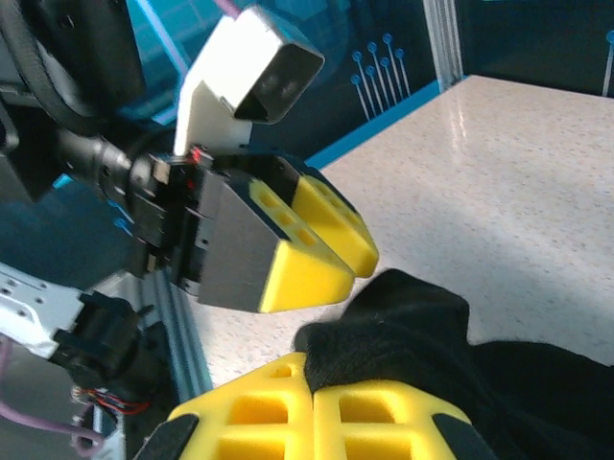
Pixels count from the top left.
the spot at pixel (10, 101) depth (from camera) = 19 cm
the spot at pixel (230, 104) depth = 16 cm
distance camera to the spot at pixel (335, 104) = 77 cm
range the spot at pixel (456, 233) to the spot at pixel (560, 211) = 12 cm
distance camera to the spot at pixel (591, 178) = 46 cm
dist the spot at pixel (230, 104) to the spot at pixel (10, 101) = 12 cm
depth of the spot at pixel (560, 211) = 45 cm
